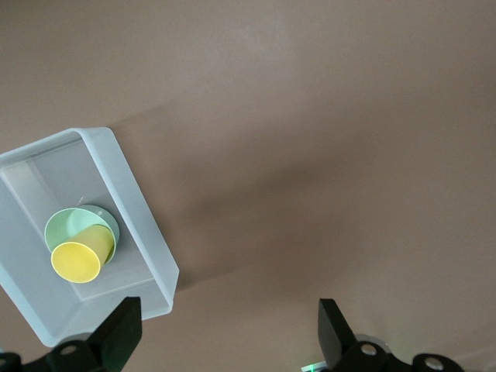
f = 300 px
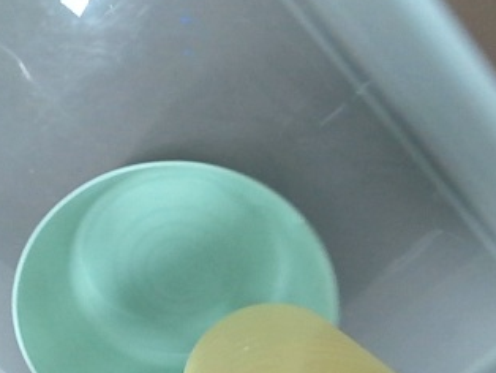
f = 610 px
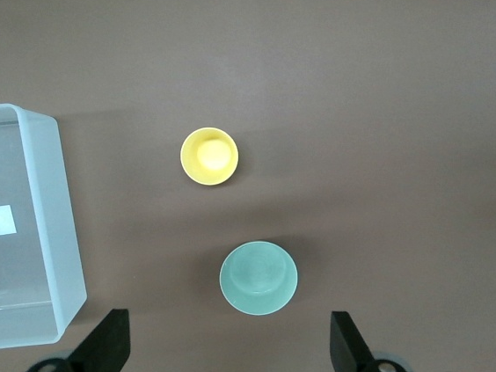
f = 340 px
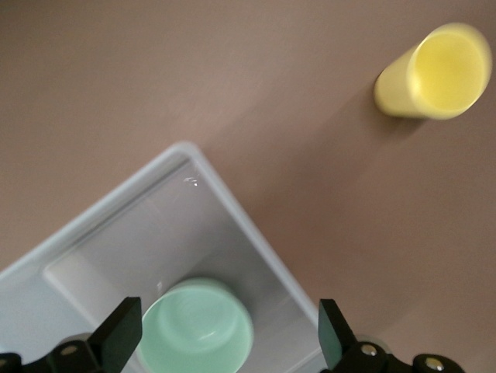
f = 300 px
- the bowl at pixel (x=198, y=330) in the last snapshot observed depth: 36 centimeters
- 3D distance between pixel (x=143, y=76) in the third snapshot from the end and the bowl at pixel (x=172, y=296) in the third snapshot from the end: 9 centimeters
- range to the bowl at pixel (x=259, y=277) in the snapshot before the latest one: 56 centimeters
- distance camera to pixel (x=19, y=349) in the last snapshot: 34 centimeters
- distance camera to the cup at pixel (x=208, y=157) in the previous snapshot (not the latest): 53 centimeters
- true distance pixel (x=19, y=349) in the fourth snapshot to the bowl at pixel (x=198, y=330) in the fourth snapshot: 20 centimeters
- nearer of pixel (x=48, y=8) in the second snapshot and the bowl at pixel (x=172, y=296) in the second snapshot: Pixel (x=48, y=8) in the second snapshot
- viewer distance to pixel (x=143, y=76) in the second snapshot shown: 24 centimeters
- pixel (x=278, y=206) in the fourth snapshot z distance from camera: 35 centimeters
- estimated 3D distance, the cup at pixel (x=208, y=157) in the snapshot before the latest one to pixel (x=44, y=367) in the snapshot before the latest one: 44 centimeters
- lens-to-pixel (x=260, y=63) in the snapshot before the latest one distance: 52 centimeters
